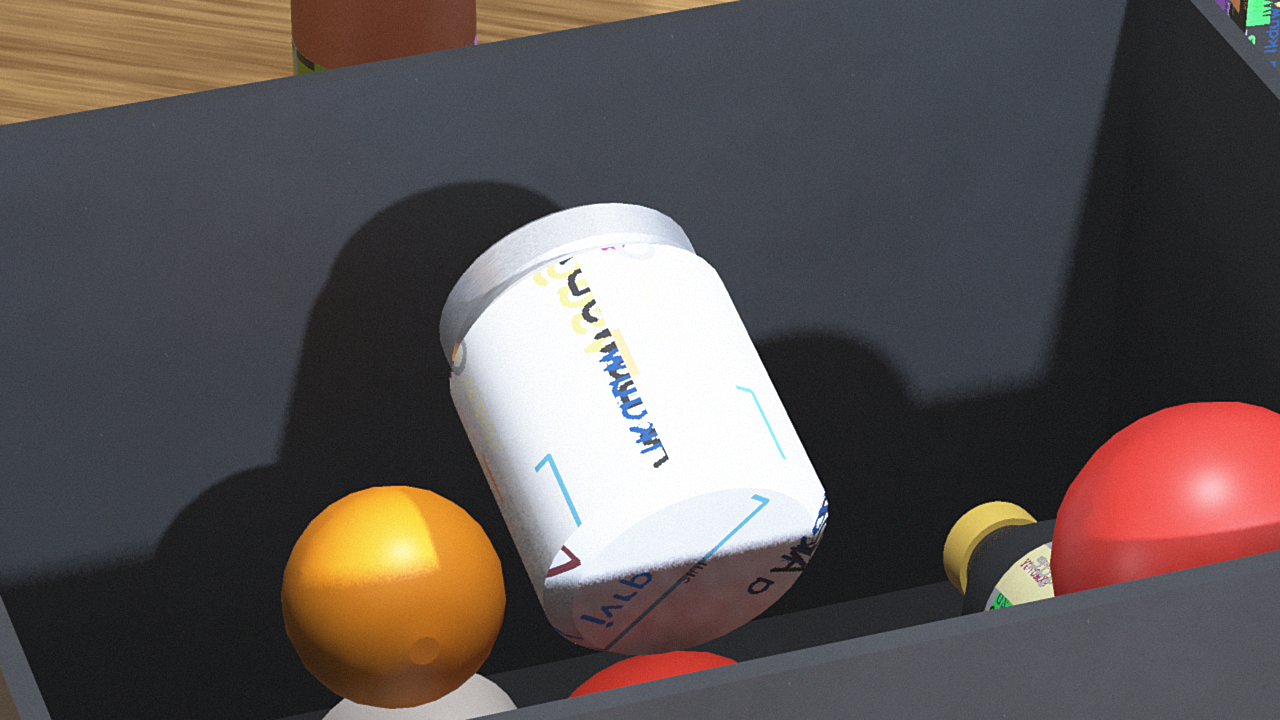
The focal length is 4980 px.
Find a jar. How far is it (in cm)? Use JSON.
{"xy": [628, 431], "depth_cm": 129.1}
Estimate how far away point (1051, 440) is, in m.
1.540
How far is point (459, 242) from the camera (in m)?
1.426
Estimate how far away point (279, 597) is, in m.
1.472
